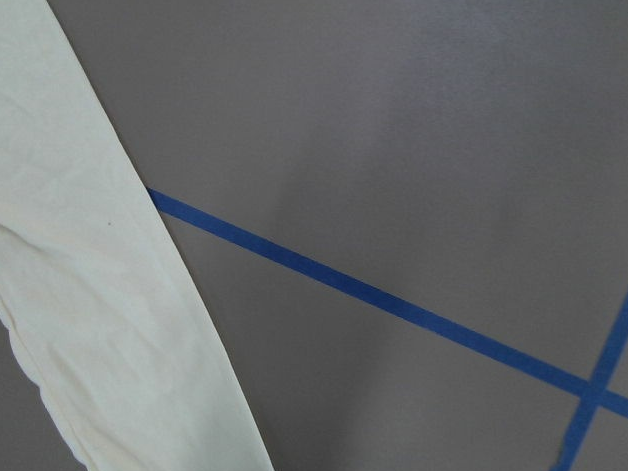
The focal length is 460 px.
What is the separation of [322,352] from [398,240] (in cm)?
7.8

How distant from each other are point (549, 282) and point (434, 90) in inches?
4.99

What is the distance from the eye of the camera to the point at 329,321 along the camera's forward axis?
269mm

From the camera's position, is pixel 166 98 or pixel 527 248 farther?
pixel 166 98

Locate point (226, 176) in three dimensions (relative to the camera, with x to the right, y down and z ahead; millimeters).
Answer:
(-52, -35, 277)

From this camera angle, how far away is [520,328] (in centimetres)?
25.9

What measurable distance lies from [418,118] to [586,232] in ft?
0.372

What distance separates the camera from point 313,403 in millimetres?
268

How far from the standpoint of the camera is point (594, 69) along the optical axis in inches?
10.19

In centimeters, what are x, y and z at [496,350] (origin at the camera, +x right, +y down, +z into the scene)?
(10.3, 6.5, 25.9)

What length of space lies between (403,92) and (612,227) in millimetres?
139

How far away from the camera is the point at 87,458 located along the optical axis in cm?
27.9

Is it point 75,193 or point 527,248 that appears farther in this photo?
point 75,193

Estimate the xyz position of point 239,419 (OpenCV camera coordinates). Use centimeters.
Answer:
(-4.4, 10.8, 27.1)

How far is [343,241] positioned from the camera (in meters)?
0.269

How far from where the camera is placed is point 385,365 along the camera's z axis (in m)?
0.265

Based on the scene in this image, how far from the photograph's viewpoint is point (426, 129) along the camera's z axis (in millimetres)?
267

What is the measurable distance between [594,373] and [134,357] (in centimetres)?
26.4

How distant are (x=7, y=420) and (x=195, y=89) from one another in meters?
0.234

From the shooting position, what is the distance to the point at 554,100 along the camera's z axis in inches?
10.25
